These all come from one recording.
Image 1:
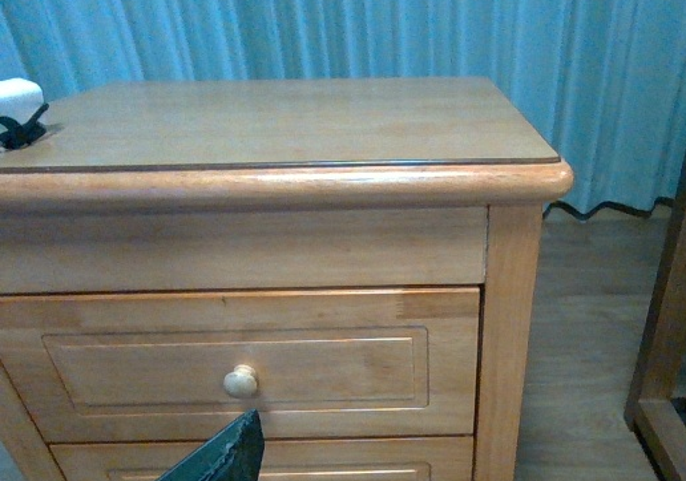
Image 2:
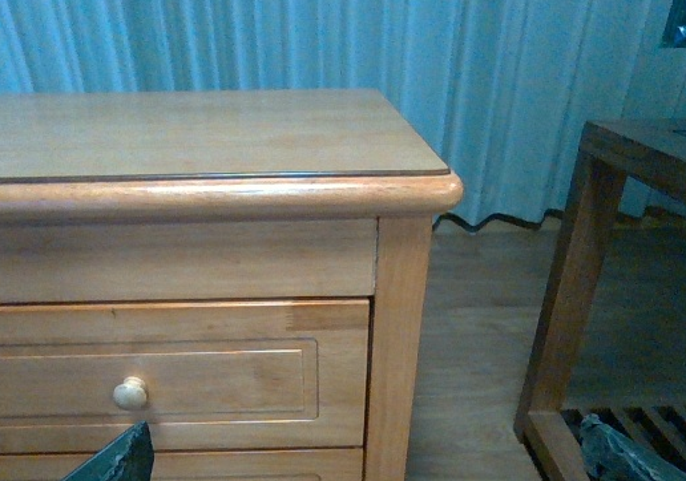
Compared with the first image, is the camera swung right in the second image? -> Yes
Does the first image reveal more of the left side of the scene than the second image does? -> Yes
